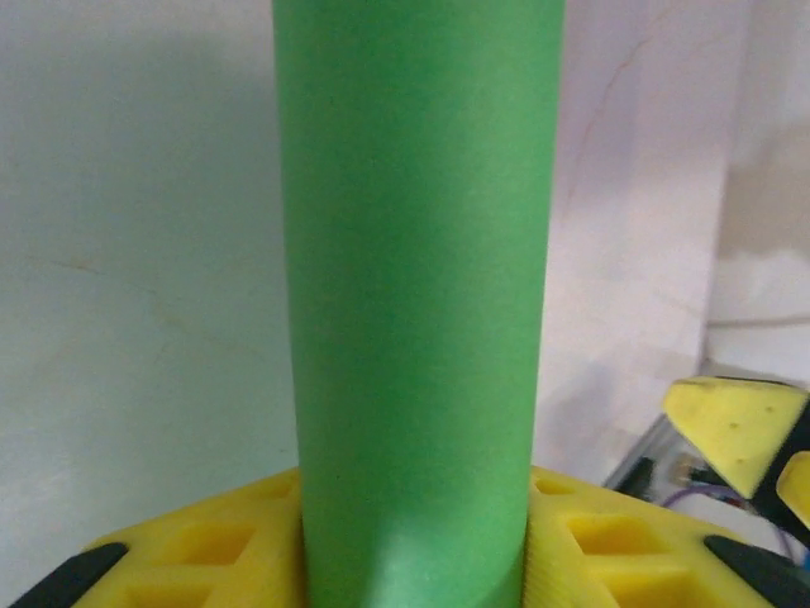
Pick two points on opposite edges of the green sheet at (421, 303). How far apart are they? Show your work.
Physical size ≈ 3.1 cm
Edge pixels: (290, 303), (541, 303)
Size in pixels = 541 − 290 = 251 px
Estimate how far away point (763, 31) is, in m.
0.47
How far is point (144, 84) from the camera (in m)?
0.11
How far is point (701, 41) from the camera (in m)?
0.35
